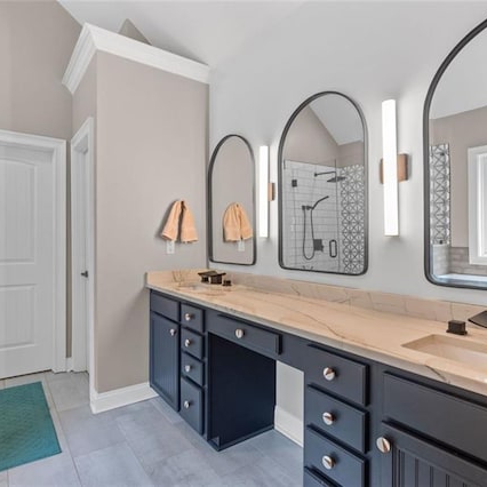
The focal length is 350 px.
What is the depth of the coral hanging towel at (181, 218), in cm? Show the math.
Endpoints: (181, 199), (181, 243)
Physical size ≈ 34.9 cm
Size in the image = 243 - 199 = 44 px
Depth = focal length × physical size / size in the image = 350 × 34.9 / 44 = 277.6 cm
